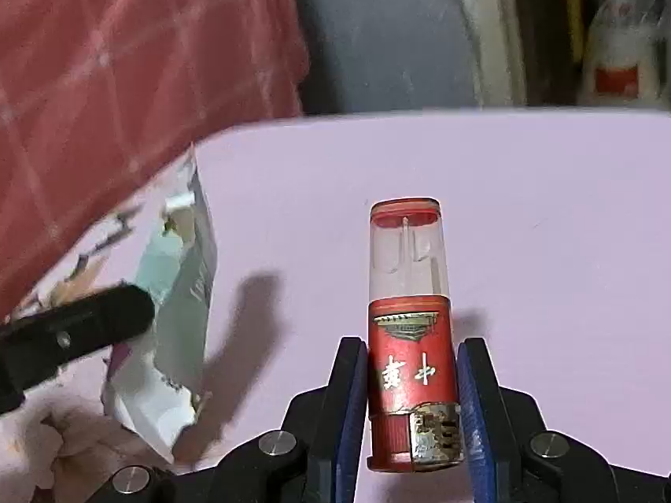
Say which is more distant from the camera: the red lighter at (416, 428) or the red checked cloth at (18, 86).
When the red lighter at (416, 428) and the red checked cloth at (18, 86) are compared by camera distance, the farther is the red checked cloth.

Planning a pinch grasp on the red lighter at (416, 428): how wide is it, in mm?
To grasp the red lighter at (416, 428), the gripper must open about 20 millimetres.

